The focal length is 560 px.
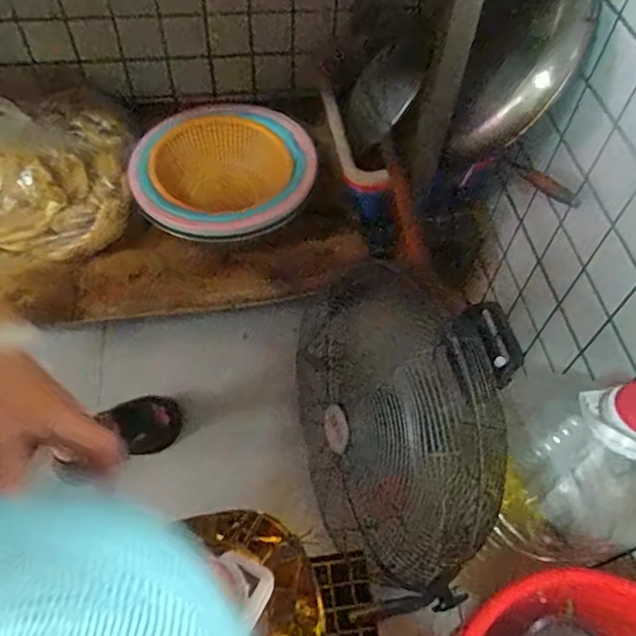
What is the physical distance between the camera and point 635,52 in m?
0.739

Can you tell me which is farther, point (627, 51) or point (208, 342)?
point (208, 342)

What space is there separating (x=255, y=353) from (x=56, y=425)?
2.860 feet

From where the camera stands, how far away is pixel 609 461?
2.806 ft

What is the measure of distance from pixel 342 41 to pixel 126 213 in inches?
21.78

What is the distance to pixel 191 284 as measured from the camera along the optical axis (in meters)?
1.160

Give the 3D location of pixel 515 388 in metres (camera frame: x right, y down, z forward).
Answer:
(0.371, 0.132, 1.050)

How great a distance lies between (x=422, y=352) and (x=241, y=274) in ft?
1.369

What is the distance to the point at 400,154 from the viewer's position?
1.178 m

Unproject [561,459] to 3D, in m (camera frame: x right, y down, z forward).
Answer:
(0.406, 0.236, 0.929)

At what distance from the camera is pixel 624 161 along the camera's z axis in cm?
84.6

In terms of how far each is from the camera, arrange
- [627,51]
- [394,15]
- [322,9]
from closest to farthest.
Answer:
[627,51] → [394,15] → [322,9]

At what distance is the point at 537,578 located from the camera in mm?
705

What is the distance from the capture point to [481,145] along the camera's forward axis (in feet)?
3.400

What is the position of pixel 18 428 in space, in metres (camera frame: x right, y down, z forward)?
(-0.203, 0.075, 0.385)

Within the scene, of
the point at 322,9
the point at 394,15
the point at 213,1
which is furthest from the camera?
the point at 213,1

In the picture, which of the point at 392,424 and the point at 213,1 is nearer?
the point at 392,424

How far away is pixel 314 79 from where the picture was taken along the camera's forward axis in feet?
4.066

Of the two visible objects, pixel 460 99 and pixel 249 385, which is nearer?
pixel 460 99

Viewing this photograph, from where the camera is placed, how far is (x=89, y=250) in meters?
1.145

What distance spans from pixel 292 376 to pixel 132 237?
0.433 metres

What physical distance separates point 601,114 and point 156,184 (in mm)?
826

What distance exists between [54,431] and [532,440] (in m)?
0.842
